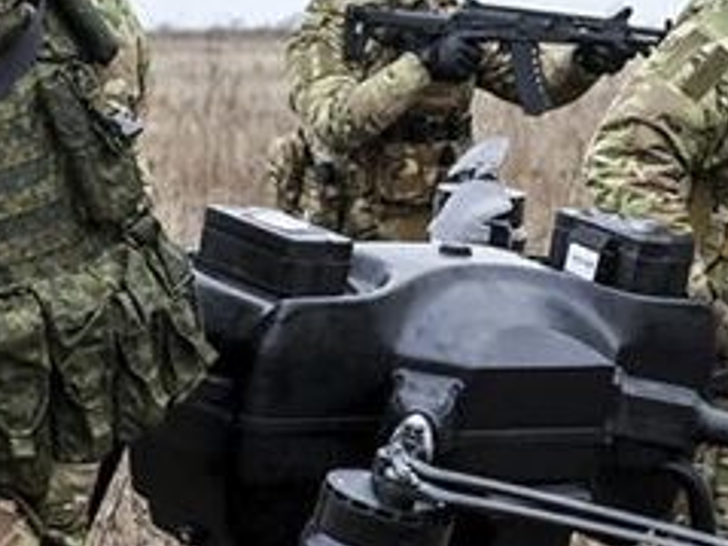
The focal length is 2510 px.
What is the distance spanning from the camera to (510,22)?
849cm

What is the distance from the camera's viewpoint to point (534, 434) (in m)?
3.27

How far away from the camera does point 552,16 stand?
853cm

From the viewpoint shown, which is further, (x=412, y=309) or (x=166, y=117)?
(x=166, y=117)

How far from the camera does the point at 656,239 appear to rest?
11.5 feet

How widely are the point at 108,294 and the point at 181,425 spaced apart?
22cm

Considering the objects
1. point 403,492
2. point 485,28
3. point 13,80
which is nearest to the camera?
point 403,492

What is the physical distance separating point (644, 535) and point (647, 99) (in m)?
1.78

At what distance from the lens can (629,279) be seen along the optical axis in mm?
3481

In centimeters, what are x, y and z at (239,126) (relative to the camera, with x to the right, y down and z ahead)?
(-88, -102, 1758)

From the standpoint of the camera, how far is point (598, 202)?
183 inches

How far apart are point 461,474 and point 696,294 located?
4.45 feet

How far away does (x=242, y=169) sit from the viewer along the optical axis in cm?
1457

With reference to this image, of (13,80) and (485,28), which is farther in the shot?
(485,28)

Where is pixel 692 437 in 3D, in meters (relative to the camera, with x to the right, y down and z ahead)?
(0.45, 0.23, 3.44)

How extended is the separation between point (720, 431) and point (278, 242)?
648 millimetres

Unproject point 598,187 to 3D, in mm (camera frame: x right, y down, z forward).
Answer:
(436, -158, 4670)

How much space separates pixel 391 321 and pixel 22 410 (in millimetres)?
596

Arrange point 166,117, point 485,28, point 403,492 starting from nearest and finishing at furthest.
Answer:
point 403,492
point 485,28
point 166,117

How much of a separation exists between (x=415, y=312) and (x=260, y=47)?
43.8m

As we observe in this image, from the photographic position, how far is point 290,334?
326cm

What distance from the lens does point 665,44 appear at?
480 centimetres

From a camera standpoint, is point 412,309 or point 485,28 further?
point 485,28
